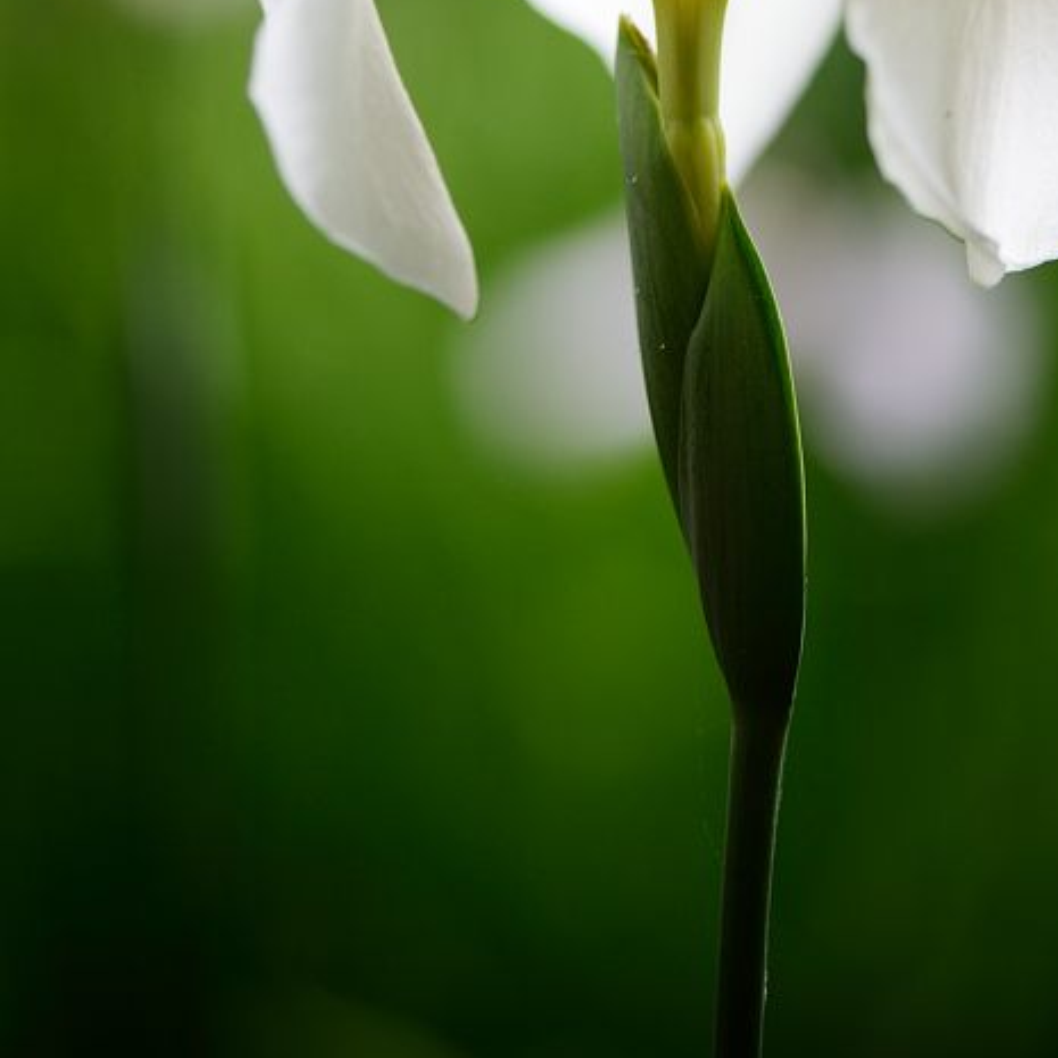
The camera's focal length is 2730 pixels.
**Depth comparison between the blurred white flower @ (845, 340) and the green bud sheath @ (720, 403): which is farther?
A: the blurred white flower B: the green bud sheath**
A

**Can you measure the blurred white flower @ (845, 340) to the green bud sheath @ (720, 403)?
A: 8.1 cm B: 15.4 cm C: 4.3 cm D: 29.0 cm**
D

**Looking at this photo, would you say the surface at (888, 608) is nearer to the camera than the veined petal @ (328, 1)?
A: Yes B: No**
B

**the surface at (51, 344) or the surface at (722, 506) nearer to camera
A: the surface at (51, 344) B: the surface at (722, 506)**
B

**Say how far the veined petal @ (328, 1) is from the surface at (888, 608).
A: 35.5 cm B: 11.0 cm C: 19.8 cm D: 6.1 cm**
A

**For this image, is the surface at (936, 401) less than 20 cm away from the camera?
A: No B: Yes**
A

